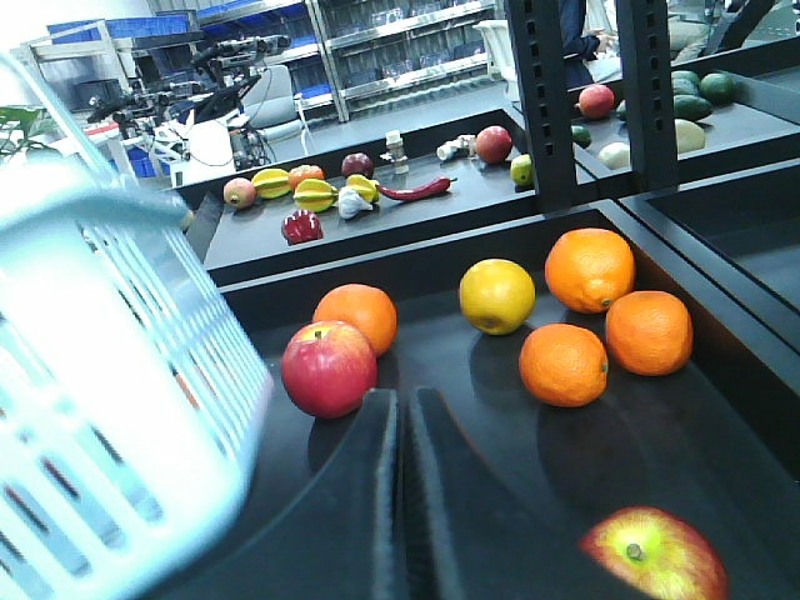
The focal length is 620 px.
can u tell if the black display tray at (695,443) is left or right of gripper Right.
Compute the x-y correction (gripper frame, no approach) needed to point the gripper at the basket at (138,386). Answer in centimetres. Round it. 11 centimetres left, then 7 centimetres down.
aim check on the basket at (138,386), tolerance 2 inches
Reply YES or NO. NO.
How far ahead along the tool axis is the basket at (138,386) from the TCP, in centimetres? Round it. Roughly 13 centimetres.
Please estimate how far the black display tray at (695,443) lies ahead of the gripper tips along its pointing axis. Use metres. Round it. Roughly 0.30 metres.
